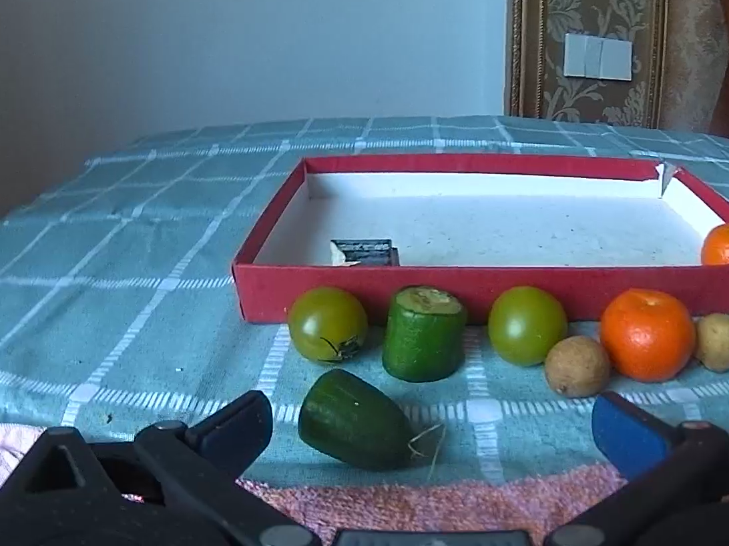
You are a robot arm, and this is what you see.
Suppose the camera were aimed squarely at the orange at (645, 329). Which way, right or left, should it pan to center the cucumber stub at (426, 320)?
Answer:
Left
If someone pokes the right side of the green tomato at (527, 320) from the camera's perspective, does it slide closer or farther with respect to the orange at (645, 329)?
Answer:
Farther
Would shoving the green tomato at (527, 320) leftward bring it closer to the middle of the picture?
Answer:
Yes
